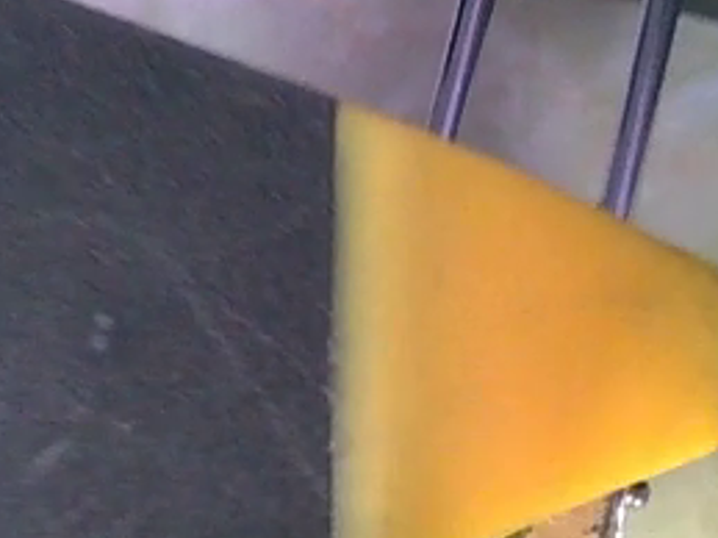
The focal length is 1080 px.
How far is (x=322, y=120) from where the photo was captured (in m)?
0.08

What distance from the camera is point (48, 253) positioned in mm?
81

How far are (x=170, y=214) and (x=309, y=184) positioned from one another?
1.0cm

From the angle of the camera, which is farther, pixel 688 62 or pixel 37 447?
pixel 688 62

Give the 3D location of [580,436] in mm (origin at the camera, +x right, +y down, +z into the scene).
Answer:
(18, 13, 84)

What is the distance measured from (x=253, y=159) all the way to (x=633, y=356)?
0.03m

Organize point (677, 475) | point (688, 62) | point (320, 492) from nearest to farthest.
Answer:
point (320, 492), point (677, 475), point (688, 62)

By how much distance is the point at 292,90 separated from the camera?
7.9cm

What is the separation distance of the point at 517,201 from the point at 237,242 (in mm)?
21

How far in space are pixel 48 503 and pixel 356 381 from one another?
0.98 inches

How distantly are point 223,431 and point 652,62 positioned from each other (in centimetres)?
6.8

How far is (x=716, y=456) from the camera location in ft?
0.49

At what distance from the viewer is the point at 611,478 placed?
8.6cm

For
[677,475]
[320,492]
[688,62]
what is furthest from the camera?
[688,62]

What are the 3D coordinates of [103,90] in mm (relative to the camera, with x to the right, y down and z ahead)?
(-19, -13, 81)

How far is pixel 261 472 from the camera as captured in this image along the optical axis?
78 mm

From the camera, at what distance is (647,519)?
15.3 centimetres

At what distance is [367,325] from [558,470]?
2.0 cm

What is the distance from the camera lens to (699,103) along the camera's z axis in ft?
0.56

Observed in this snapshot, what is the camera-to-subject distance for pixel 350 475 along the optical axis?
77 millimetres

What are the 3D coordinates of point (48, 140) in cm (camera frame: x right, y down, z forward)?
(-2.3, -1.0, 8.2)

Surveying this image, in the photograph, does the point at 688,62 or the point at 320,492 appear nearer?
the point at 320,492

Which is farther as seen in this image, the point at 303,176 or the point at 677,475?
the point at 677,475
